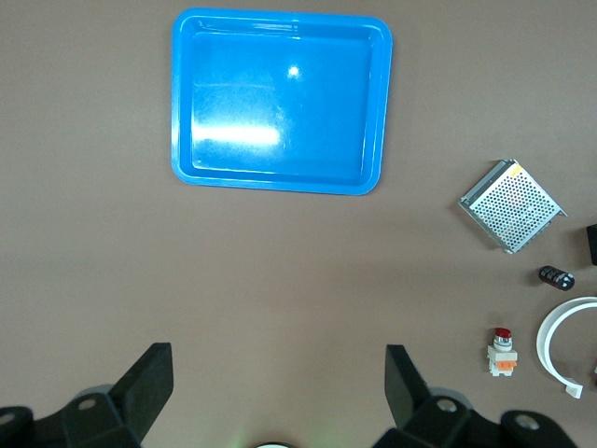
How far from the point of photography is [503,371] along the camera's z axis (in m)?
0.621

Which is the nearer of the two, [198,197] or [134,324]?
[198,197]

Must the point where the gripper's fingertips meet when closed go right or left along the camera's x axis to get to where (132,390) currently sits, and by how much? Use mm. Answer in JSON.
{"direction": "left", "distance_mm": 44}

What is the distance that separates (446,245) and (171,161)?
48.5cm

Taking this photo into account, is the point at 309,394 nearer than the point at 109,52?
No

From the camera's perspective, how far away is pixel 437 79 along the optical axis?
57.0 centimetres

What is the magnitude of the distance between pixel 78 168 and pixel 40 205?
0.319 feet

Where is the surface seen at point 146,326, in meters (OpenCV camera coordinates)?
(-0.279, 0.177, 0.650)

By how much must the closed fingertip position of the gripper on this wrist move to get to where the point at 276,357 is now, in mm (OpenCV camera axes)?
(-35, 173, 491)

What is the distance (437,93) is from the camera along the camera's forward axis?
57.3cm

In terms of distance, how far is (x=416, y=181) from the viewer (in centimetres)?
59.7

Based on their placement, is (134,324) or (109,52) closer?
(109,52)

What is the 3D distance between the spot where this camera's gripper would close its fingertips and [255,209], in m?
0.461

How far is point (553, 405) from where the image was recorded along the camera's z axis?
0.660m

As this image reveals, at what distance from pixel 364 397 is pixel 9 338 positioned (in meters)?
0.662

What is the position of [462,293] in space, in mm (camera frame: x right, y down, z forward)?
(280, 114, 628)

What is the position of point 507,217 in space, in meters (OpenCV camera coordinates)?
(0.324, -0.017, 0.564)

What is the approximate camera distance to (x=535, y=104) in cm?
57.3

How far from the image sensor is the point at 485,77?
568 millimetres

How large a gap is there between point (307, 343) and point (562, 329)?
45.2 centimetres

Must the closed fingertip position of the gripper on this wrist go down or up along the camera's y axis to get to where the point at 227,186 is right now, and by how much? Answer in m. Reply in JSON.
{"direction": "up", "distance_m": 0.129}

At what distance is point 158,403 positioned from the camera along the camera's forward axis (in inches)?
5.39

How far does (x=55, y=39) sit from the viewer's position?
573 mm

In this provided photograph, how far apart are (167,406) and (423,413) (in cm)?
70.3

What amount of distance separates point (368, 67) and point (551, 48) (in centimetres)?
28.5
